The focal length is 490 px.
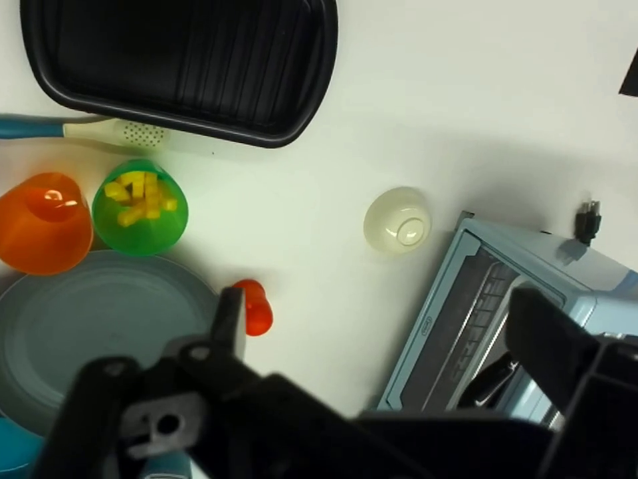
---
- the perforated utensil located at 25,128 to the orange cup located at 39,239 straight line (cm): 9.8
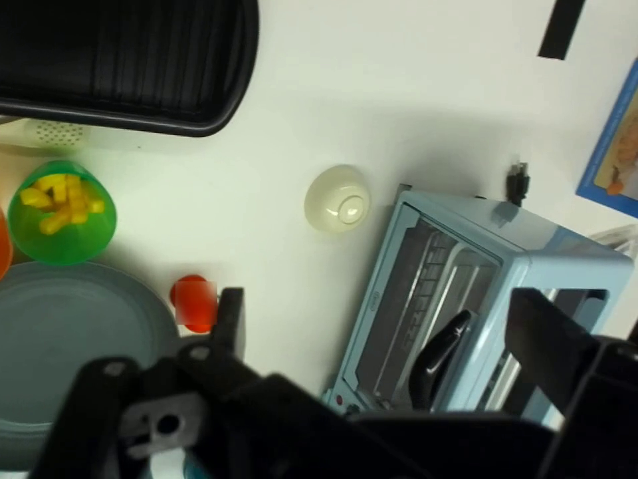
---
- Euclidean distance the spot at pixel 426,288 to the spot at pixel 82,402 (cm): 50.2
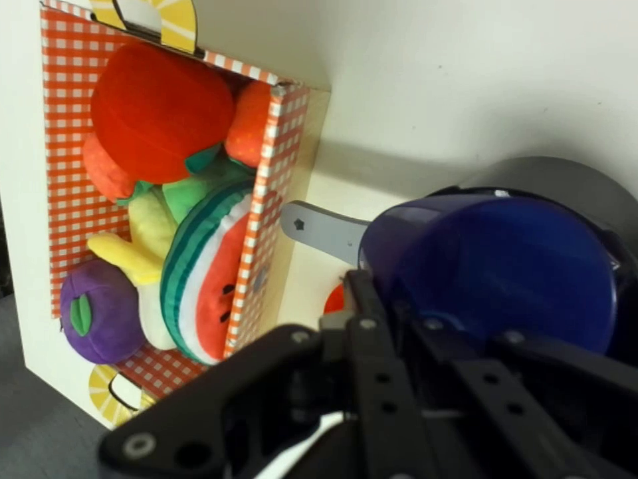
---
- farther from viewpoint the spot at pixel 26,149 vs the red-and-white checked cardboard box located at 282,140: spot at pixel 26,149
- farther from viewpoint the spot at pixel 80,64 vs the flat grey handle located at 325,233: spot at pixel 80,64
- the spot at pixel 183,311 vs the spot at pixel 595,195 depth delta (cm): 6.9
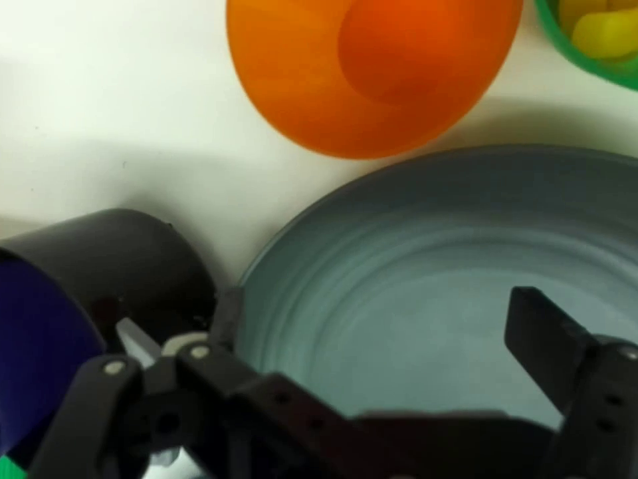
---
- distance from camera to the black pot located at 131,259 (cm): 20.7
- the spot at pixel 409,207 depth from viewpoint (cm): 20.9
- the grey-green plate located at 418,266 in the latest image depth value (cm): 22.3
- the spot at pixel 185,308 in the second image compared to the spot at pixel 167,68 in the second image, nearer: spot at pixel 167,68 in the second image
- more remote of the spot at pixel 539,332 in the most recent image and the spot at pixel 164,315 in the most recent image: spot at pixel 164,315 in the most recent image
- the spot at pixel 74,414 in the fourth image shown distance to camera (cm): 9.0
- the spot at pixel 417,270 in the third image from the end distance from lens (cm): 56.8
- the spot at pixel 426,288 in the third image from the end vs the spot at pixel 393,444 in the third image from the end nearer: spot at pixel 393,444 in the third image from the end
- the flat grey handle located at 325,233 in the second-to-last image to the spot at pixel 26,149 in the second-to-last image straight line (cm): 42.4
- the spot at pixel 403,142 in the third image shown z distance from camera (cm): 31.2
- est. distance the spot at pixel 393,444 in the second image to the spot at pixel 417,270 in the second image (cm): 49.0
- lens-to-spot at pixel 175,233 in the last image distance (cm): 23.7
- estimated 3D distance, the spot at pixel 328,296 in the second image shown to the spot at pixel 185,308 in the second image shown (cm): 20.9
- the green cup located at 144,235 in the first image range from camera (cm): 43.3
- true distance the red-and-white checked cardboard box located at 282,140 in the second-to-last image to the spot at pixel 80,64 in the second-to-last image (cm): 17.0
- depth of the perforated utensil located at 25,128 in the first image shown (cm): 39.5
